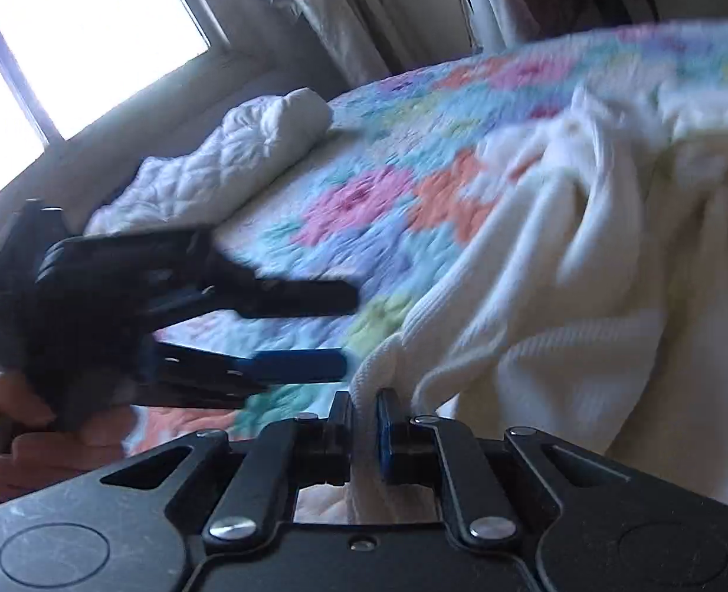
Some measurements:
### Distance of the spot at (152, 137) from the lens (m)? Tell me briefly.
Roughly 1.162m.

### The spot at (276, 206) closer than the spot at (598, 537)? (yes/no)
No

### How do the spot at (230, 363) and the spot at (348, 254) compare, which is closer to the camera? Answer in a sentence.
The spot at (230, 363) is closest.

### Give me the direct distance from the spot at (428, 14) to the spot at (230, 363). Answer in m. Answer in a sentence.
They're about 1.590m apart.

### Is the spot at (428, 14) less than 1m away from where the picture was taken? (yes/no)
No

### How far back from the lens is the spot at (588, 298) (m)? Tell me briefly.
Somewhere near 0.149m.

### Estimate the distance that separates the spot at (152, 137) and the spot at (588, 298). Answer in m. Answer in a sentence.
My estimate is 1.332m.

